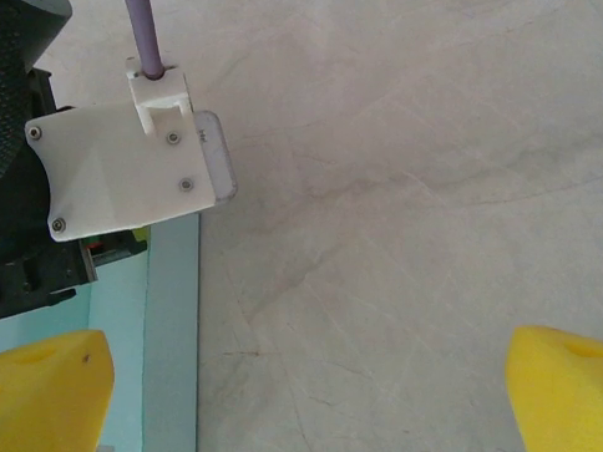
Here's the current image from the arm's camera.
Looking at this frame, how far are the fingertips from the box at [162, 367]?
~7.8 in
